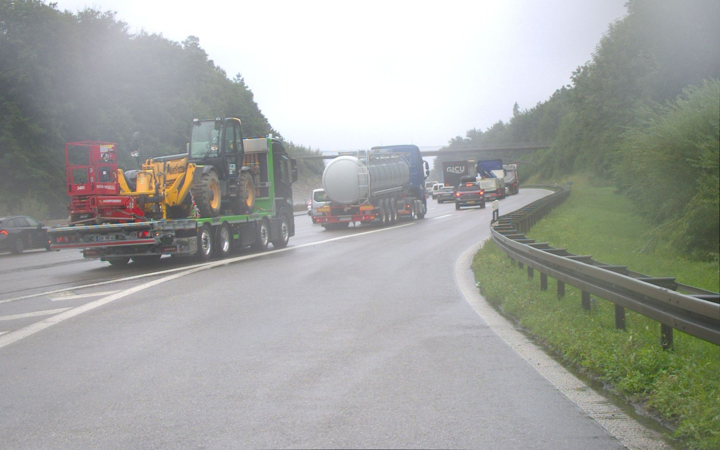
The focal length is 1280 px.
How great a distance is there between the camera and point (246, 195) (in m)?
34.1

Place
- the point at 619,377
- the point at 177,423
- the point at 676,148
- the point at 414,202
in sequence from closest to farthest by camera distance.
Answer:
1. the point at 177,423
2. the point at 619,377
3. the point at 676,148
4. the point at 414,202

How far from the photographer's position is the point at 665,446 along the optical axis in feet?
26.1

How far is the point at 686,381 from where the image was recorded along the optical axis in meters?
9.01

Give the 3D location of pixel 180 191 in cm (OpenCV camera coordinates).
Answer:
(-432, -71, 3133)

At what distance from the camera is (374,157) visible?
171 ft

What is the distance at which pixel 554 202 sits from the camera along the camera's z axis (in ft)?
173

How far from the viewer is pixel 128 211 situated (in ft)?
96.5

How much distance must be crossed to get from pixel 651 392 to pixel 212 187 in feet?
74.6

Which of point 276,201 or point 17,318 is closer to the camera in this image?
point 17,318

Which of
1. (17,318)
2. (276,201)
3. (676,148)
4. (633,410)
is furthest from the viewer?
(276,201)

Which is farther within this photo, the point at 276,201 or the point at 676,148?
the point at 276,201

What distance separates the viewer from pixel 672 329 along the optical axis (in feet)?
37.5

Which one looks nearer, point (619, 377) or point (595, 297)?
point (619, 377)

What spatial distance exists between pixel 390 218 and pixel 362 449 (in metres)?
44.8

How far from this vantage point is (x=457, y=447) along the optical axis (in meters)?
7.86

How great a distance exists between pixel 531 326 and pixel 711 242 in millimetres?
14063

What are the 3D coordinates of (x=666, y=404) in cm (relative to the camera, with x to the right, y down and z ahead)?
(214, 127, 889)

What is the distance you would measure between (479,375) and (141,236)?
59.6 feet

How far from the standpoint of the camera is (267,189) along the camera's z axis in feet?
120

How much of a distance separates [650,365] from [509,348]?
2871 mm

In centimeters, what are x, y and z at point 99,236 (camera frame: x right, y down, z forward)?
(-573, 35, 2848)

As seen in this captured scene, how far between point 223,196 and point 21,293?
10.9 metres
